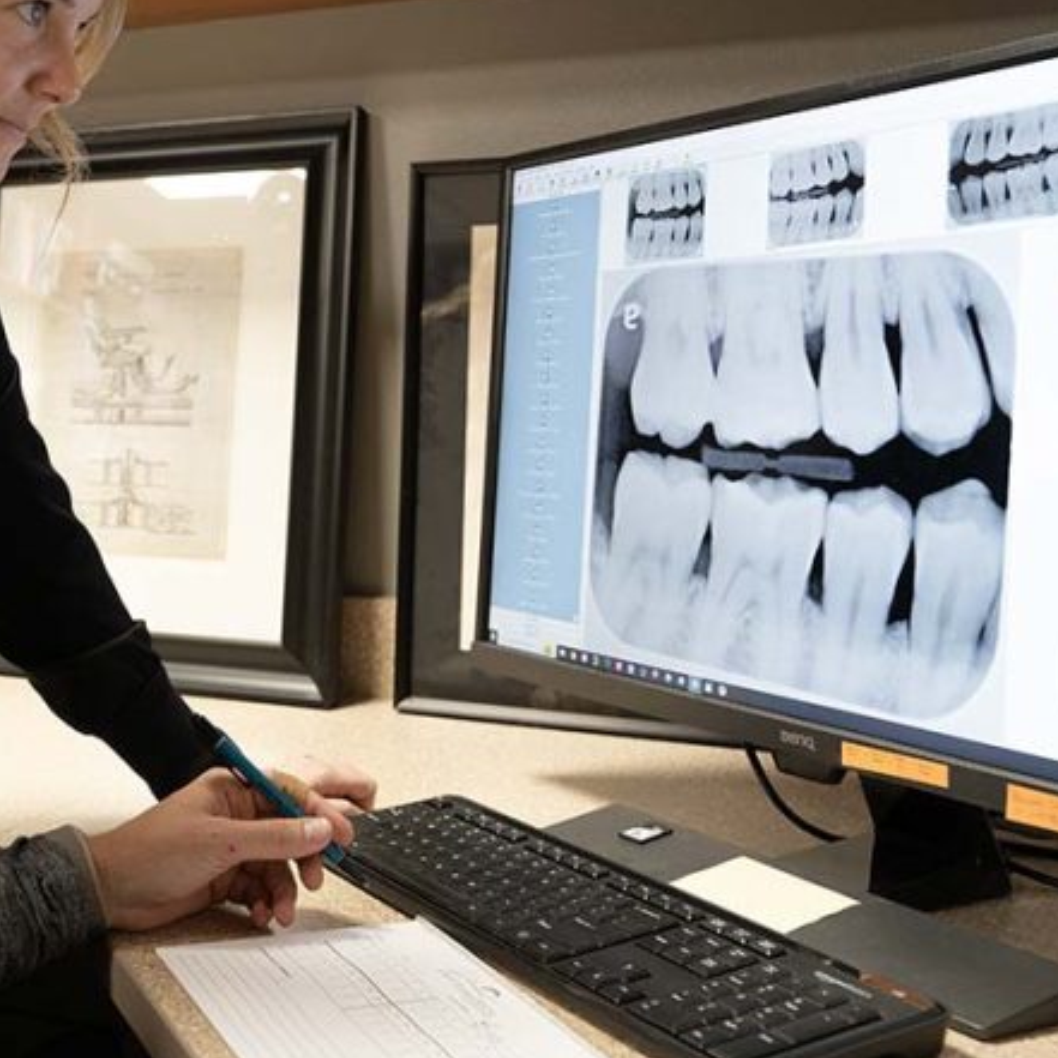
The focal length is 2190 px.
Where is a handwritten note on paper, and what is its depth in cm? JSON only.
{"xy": [375, 1025], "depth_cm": 111.3}
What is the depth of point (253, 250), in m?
2.045
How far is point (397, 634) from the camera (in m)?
1.901
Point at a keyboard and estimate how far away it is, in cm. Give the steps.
Location: (639, 953)
Edges: (358, 836), (929, 1056)
Size in pixels = sqrt((929 - 358)**2 + (1056 - 836)**2) = 612 px
Real size ~ 32.1 cm
Distance from the camera = focal length * real size / size in pixels = 2190 * 32.1 / 612 = 114.9 cm
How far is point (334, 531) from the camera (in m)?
1.952
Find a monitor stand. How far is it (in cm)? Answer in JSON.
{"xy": [874, 922], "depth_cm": 122.2}
